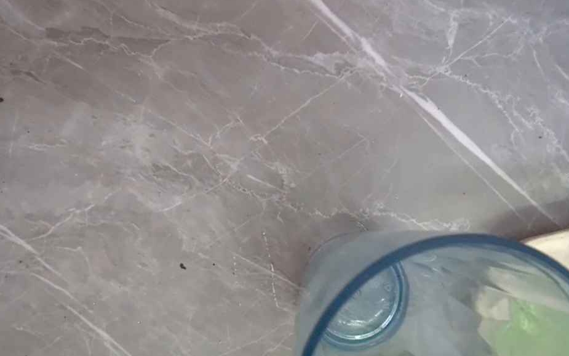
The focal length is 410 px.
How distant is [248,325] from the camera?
0.753 ft

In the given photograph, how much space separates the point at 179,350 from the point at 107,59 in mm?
155

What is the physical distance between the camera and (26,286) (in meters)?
0.227

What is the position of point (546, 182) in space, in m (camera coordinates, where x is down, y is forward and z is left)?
(0.003, 0.237, -0.152)

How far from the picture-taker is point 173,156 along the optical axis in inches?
9.15

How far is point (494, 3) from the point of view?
24.0 cm

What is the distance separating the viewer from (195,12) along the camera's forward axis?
0.236 meters

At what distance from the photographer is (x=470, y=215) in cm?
23.5

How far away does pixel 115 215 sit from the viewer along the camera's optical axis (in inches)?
9.06

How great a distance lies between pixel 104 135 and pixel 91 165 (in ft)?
0.055

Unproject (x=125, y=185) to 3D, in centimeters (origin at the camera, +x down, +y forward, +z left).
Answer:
(0.5, 23.1, 8.8)

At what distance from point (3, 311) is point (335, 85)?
0.711ft

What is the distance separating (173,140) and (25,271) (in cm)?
10.5

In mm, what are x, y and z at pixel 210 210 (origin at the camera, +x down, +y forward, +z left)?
(18, 232, 42)

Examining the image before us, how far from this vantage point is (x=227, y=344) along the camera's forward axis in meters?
0.229

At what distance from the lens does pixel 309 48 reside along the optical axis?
0.777 feet

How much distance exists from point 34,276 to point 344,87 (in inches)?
7.77

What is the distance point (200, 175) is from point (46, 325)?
11.5 cm
